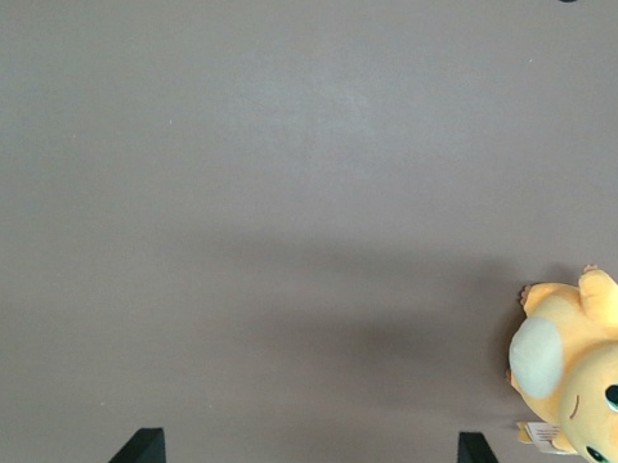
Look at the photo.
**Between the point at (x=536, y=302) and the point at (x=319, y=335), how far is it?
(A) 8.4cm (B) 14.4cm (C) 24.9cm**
(C)

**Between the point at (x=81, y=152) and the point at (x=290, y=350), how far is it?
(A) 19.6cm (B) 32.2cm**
(B)

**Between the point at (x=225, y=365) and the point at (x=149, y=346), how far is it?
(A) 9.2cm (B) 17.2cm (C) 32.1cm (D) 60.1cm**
(A)

